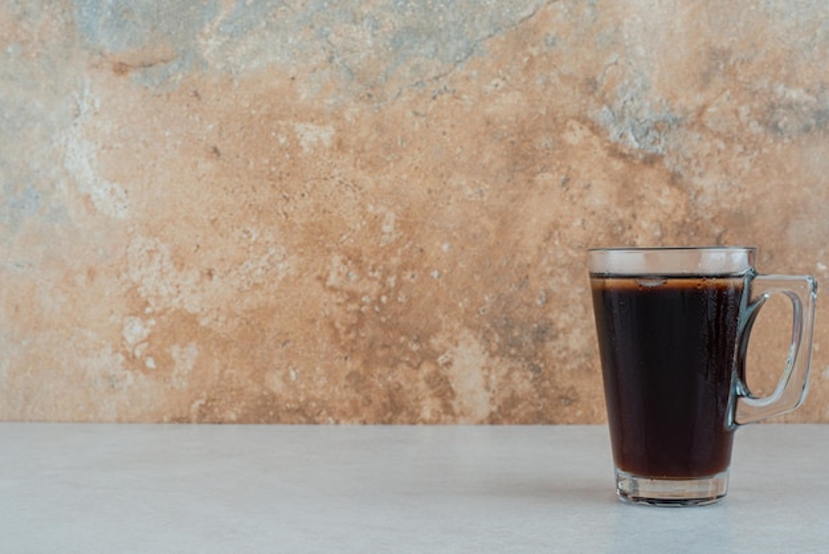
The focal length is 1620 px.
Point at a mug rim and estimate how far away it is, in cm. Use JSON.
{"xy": [672, 260], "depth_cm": 77.6}
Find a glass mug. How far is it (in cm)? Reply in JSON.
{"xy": [686, 363], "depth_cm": 78.6}
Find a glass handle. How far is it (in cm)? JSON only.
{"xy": [796, 350], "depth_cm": 80.7}
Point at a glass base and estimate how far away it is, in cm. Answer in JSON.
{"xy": [670, 489], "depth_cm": 78.8}
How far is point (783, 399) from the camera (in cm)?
79.7
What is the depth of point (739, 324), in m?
0.796
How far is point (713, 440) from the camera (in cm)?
79.0
